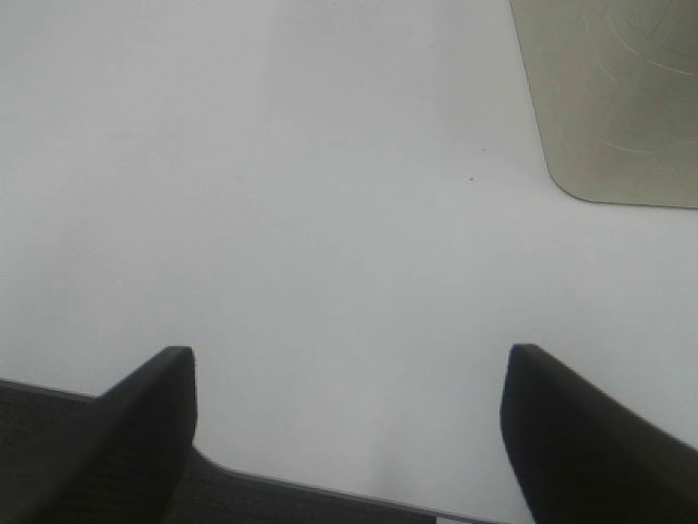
what is distance of the point at (217, 255) to the camera
In mm, please. Reply in plain English.
Answer:
About 362 mm from the camera.
How far from the camera would you say the point at (189, 234) is? In mm, please. Reply in plain English.
Answer:
Estimated at 369 mm.
For this image, determine the depth of the point at (299, 297). In mm, please. Reply in plain English.
Answer:
It's roughly 349 mm from the lens.
